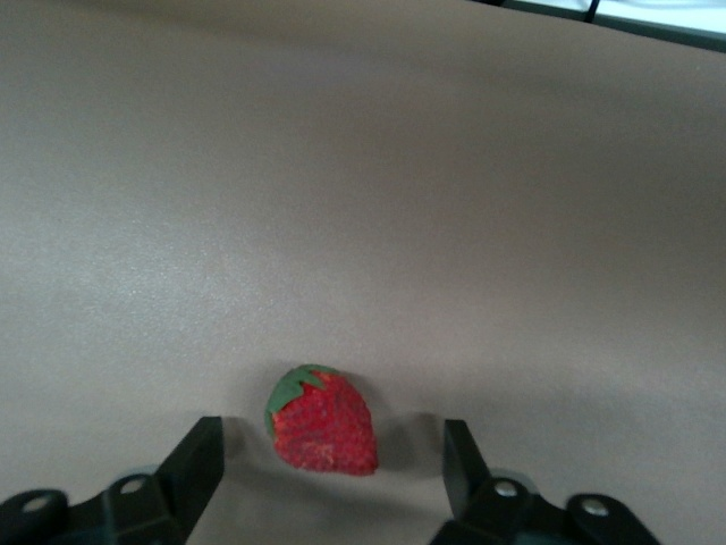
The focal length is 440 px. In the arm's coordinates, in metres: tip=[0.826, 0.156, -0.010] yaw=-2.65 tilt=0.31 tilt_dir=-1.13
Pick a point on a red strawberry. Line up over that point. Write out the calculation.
Red strawberry: pixel (315, 414)
Going straight down, the gripper lands at: (336, 434)
Offset right in the image ≈ -0.005 m
Offset up in the image ≈ 0.010 m
Image right, in the arm's axes = (cos(yaw), sin(yaw)) = (cos(-2.65), sin(-2.65)) = (-0.882, -0.472)
Image up, in the arm's axes = (-sin(yaw), cos(yaw)) = (0.472, -0.882)
Move = offset right × image right + offset up × image up = -0.005 × (-0.882, -0.472) + 0.010 × (0.472, -0.882) = (0.009, -0.006) m
Target = tip + move = (0.826, 0.156) + (0.009, -0.006) = (0.835, 0.150) m
Length of the move = √(0.009² + (-0.006)²) = 0.011 m
Lined up already (within 0.02 m)? 0.011 < 0.02, so yes
